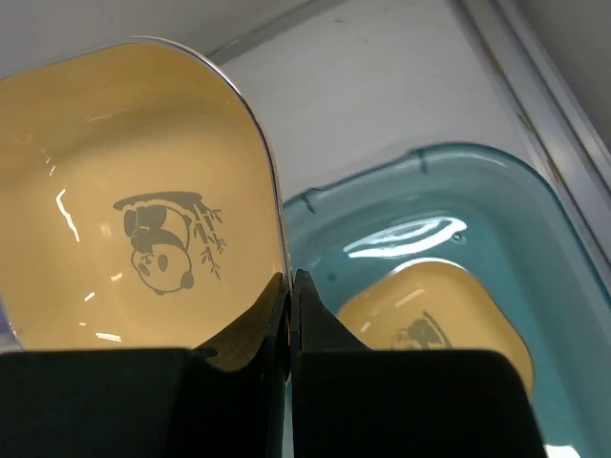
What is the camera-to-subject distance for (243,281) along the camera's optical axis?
0.171m

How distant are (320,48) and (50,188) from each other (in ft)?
1.123

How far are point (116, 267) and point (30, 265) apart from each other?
0.037 meters

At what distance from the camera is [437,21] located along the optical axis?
1.293 ft

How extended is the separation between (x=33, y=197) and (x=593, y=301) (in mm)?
328

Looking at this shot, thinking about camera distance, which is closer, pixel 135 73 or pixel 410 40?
pixel 135 73

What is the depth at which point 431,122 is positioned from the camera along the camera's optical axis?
37.6 centimetres

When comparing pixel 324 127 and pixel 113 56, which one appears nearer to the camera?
pixel 113 56

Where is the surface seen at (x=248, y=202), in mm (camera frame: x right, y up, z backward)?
(-26, 13, -166)

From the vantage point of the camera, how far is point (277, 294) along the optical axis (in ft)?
0.378

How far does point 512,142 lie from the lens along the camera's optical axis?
35.5 centimetres

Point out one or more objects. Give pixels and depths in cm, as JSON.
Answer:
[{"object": "yellow plate", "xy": [115, 191], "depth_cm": 18.3}]

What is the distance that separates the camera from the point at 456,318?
0.332 m

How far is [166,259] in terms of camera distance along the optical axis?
7.05 inches

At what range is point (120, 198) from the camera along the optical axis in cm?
18.2

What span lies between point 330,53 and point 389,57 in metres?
0.067

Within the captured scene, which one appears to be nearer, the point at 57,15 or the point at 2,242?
the point at 2,242

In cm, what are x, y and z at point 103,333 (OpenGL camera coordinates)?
(-10.1, -5.1, -18.6)
